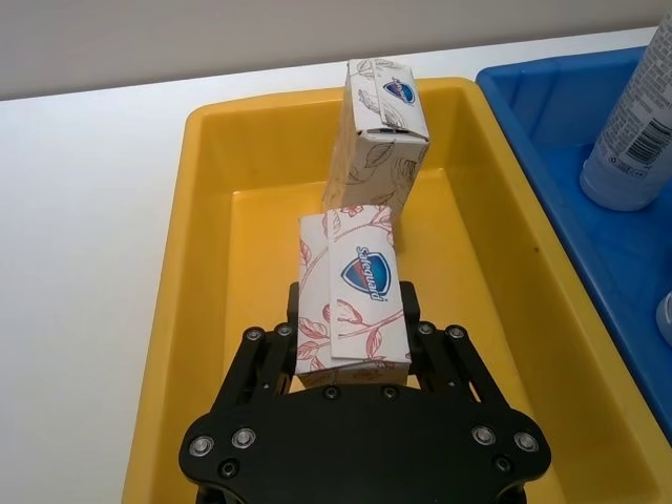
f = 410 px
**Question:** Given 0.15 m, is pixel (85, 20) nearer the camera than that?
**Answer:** No.

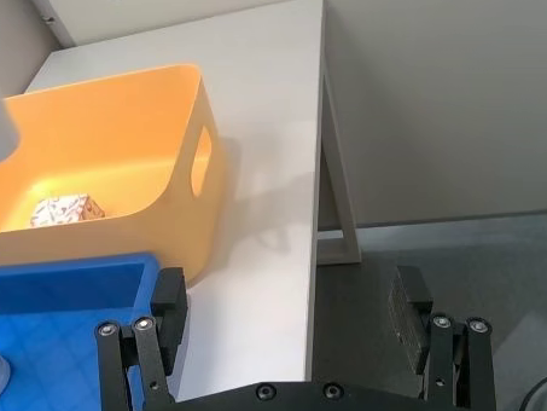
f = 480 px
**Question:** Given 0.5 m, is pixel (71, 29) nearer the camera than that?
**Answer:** No.

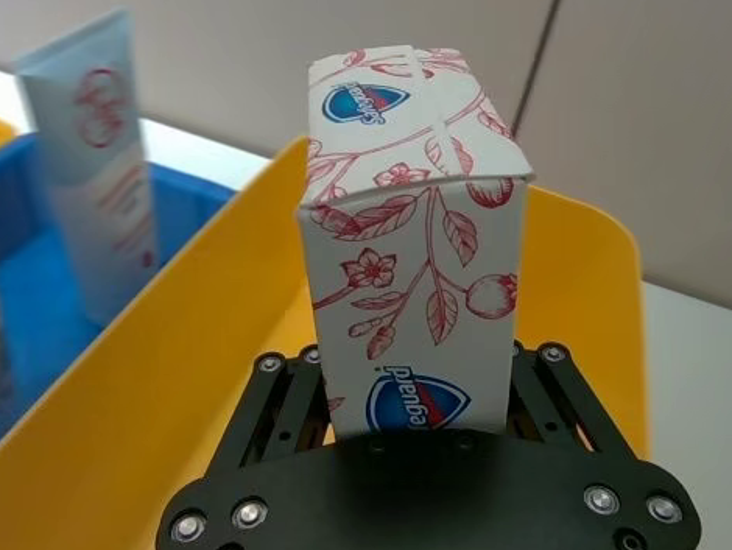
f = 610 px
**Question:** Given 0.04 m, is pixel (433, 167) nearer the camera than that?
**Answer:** No.

